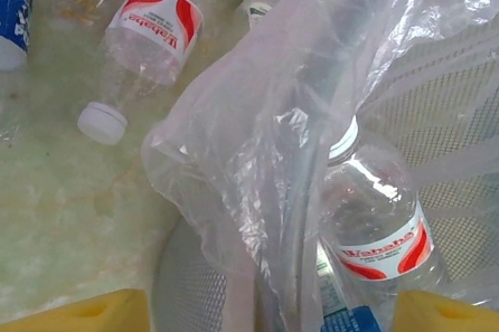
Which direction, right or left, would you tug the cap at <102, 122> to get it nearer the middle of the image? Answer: Right
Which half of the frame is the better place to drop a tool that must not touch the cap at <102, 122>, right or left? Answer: Right
